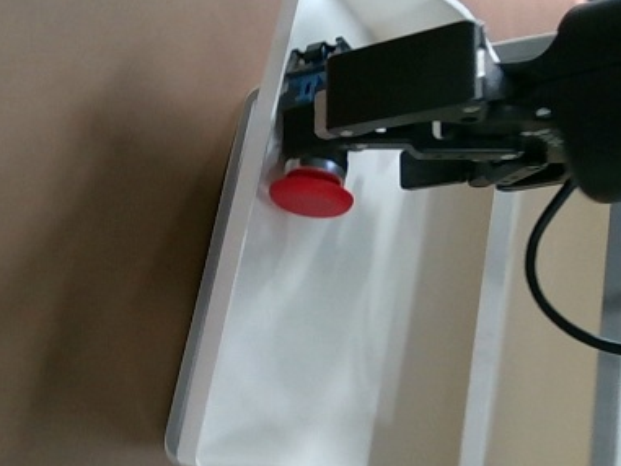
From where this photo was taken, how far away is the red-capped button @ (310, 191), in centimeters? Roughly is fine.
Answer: 30 centimeters
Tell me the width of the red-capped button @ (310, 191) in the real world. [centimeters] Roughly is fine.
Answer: 4 centimeters
